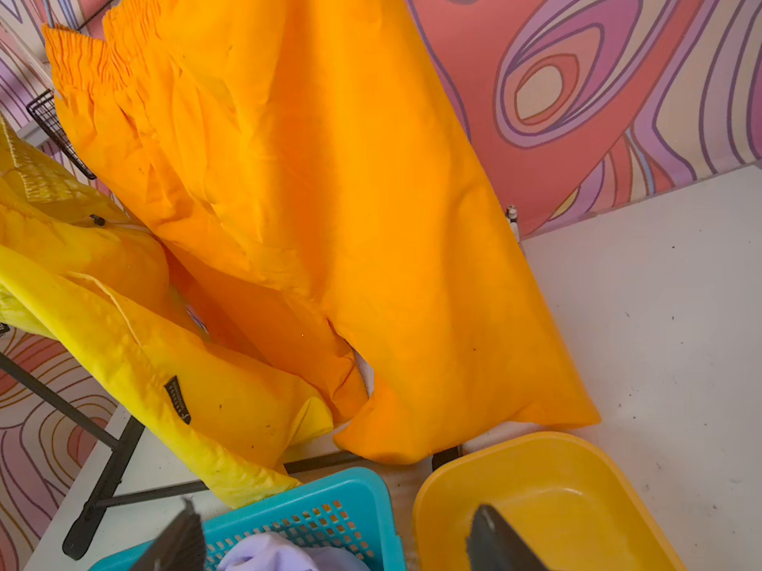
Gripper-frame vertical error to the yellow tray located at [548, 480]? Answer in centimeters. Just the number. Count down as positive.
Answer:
21.2
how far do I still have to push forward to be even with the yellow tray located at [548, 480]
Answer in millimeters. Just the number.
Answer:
196
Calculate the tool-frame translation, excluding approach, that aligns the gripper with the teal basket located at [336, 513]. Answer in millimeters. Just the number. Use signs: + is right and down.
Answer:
-4, 242
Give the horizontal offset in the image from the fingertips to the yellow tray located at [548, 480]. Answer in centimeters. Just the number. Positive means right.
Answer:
18.7
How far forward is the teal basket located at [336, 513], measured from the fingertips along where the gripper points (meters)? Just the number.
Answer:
0.187
